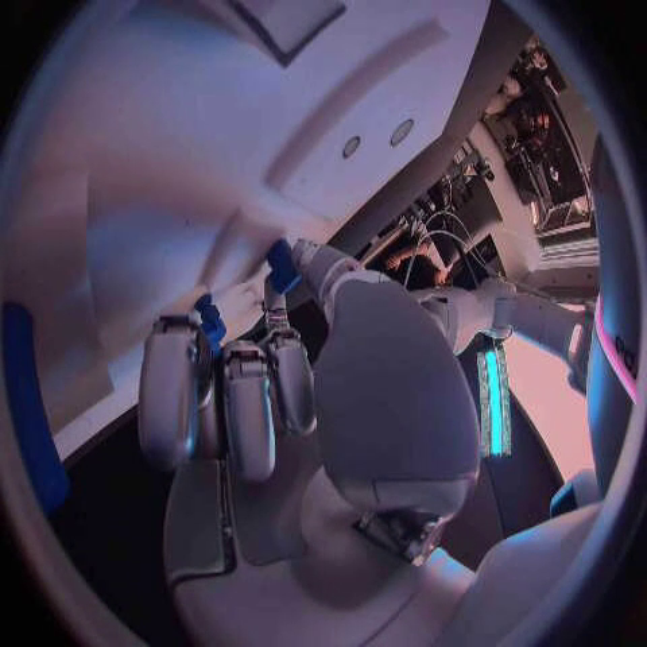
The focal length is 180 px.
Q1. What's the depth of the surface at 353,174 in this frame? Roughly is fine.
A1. Somewhere near 11 centimeters.

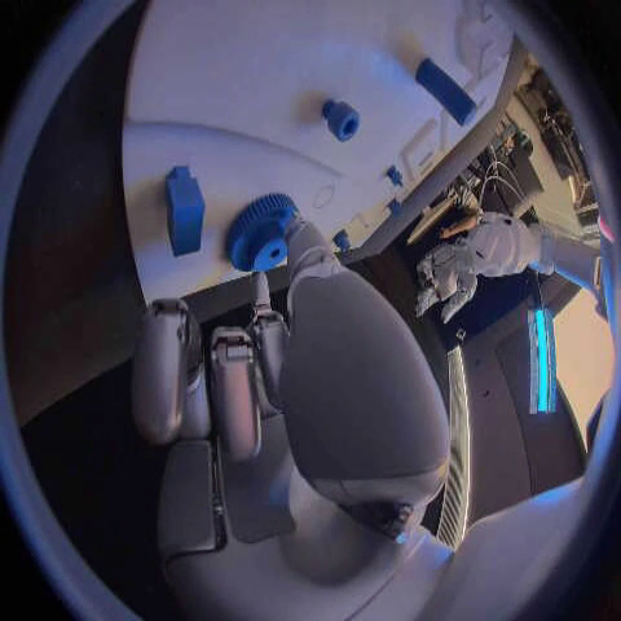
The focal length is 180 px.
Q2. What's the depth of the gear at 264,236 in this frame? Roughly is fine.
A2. Somewhere near 11 centimeters.

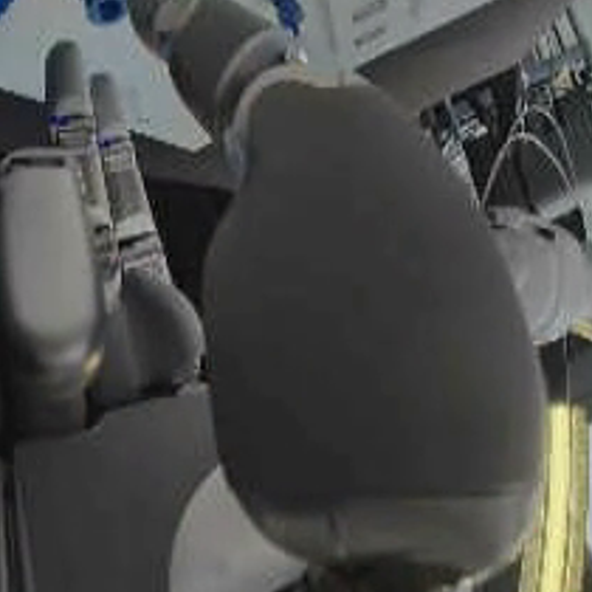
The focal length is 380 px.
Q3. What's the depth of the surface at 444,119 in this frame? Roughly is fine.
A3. Somewhere near 145 centimeters.

